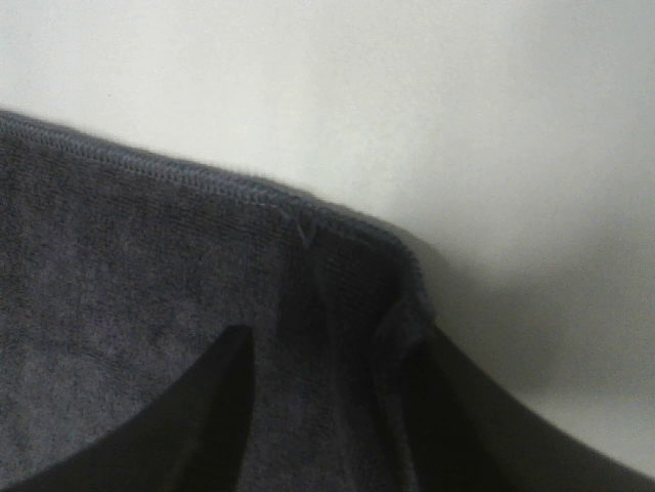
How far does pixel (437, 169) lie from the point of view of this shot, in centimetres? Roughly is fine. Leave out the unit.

11

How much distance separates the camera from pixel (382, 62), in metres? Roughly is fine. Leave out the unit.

0.11

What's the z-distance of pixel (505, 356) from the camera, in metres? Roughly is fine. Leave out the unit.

0.11

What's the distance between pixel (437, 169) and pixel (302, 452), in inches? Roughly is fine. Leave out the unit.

3

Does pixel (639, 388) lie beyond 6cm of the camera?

yes

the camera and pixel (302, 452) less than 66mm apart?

no

